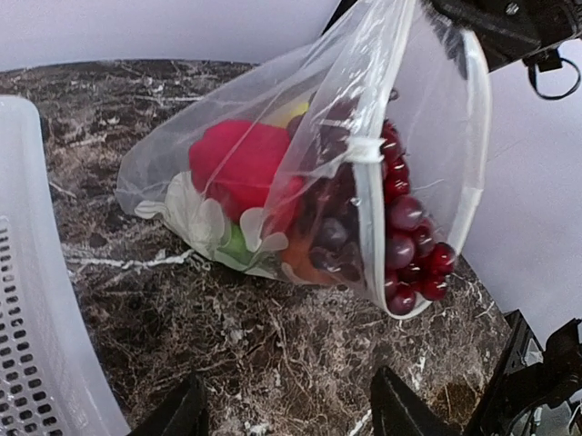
<question>Estimate the real-world distance between point 257,395 and point 450,44. Use cm. Round it.</question>
<answer>27 centimeters</answer>
<question>Is point 450,44 nearer to the point the photo was taken from than point 257,395?</question>
<answer>yes</answer>
<question>In terms of depth, which comes first from the camera: point 406,250 or point 122,233?</question>
<answer>point 406,250</answer>
<question>Point 486,332 and point 240,29: which of them is farther from the lens?</question>
<answer>point 240,29</answer>
<question>Please report the distance between the lens and point 222,67. Use cm. Round it.</question>
<answer>52 centimeters</answer>
<question>Give the 3D distance separating point 486,332 and point 222,67. Use cm. Round it.</question>
<answer>63 centimeters</answer>
